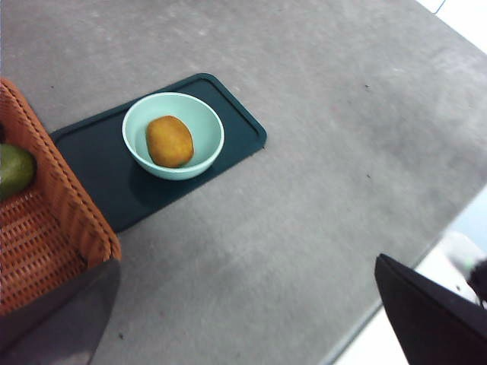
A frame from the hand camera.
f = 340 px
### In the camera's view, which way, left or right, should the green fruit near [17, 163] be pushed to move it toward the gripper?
Right.

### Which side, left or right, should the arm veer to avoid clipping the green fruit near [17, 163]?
Right.

